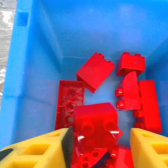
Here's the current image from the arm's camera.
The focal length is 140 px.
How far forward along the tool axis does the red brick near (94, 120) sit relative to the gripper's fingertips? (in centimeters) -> Approximately 2.1 centimeters.
